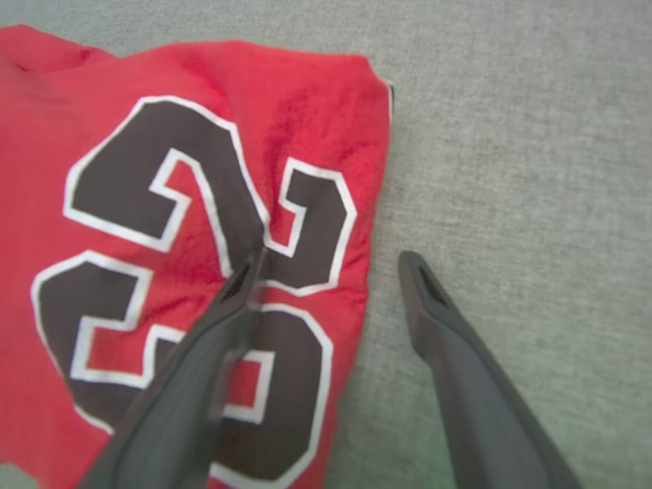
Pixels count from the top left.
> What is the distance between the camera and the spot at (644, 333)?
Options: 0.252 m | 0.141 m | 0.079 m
0.079 m
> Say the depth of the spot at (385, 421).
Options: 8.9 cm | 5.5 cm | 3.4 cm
8.9 cm
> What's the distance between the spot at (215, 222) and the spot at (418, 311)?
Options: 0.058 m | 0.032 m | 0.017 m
0.058 m
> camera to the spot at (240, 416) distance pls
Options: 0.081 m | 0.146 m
0.081 m
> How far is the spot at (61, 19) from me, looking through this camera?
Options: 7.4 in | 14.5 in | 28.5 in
7.4 in
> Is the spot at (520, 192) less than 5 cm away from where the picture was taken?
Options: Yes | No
No
